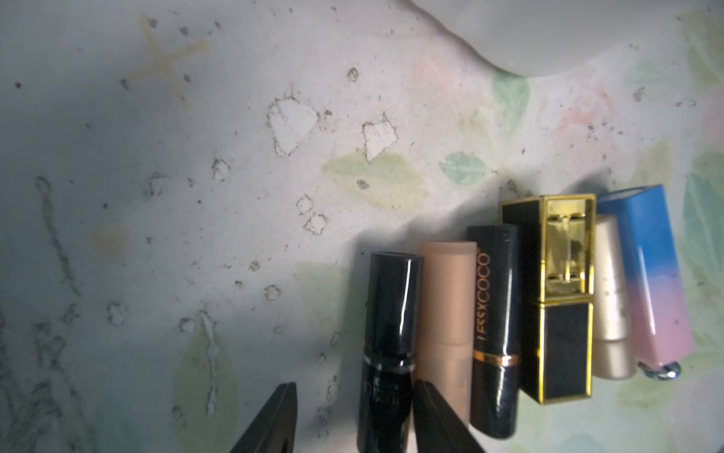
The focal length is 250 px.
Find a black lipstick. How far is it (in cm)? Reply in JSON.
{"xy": [396, 269], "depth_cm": 9.0}
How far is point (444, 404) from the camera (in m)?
0.08
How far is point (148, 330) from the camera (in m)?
0.10
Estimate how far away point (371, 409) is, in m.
0.09
